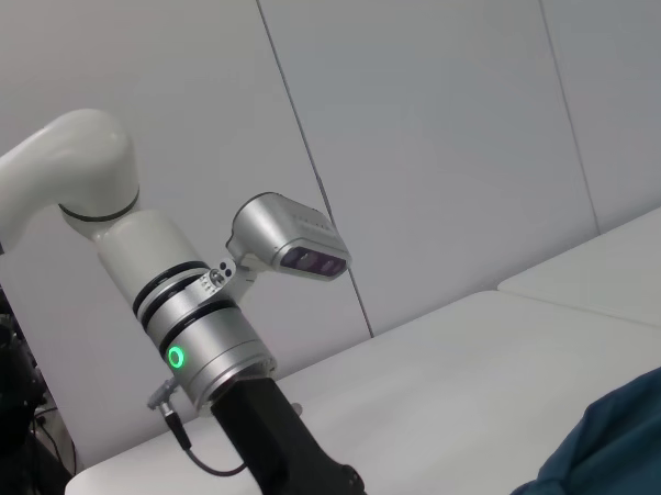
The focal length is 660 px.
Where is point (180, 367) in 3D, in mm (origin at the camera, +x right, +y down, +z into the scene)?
(-98, 79, 437)

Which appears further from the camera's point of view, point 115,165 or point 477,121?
point 477,121

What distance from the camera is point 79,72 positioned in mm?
753

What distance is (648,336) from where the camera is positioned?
0.634m

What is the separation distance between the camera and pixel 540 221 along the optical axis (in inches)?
38.14

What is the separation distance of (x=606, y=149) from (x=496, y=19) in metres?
0.258

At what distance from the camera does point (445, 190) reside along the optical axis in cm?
91.7

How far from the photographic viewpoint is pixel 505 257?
37.74 inches

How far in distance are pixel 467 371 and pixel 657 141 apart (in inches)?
21.55

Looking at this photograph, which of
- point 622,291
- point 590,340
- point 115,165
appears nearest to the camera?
point 115,165

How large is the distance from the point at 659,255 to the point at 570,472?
0.472 meters

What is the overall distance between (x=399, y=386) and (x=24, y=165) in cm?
44.1

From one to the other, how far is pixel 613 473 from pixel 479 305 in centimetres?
43.7

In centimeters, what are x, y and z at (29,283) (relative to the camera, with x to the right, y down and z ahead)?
(-34.6, 4.2, 77.0)

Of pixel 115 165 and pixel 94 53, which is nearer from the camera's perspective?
pixel 115 165

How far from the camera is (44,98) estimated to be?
0.746 meters

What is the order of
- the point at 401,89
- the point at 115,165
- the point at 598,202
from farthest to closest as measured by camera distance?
1. the point at 598,202
2. the point at 401,89
3. the point at 115,165

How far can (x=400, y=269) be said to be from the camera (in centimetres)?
91.1

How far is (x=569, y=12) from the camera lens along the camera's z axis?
93.4 cm

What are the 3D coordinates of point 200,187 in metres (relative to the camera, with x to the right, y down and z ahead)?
(-0.159, -0.074, 0.815)

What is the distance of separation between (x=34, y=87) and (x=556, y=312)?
2.090 ft

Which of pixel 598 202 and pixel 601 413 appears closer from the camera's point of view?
pixel 601 413

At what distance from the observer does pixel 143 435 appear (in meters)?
0.833
